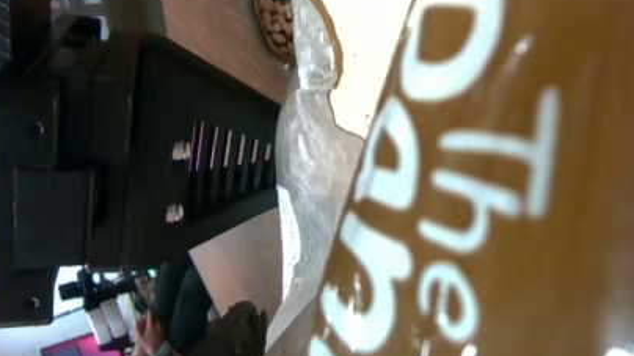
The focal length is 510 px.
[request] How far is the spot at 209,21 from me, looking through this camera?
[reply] roughly 32.0 centimeters
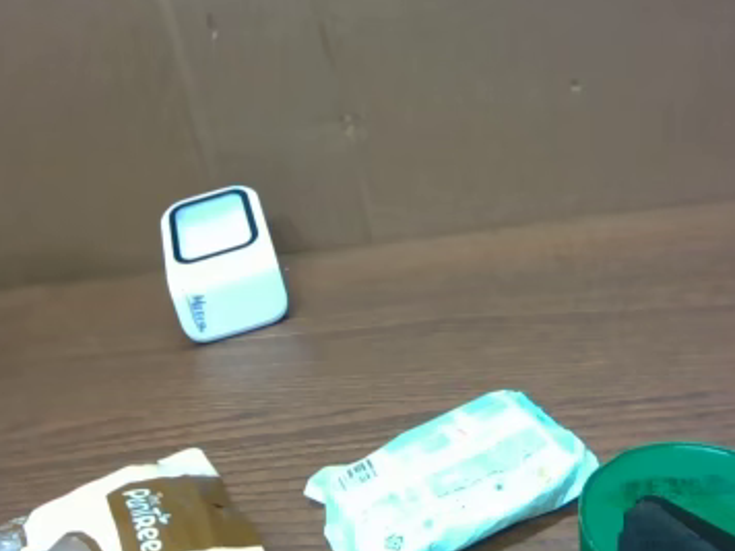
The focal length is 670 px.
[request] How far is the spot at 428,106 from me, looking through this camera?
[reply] roughly 58.0 centimeters
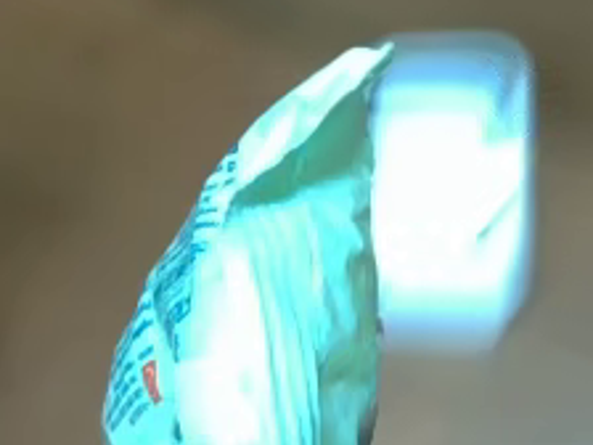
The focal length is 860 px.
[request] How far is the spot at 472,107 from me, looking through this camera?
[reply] roughly 42.3 centimeters
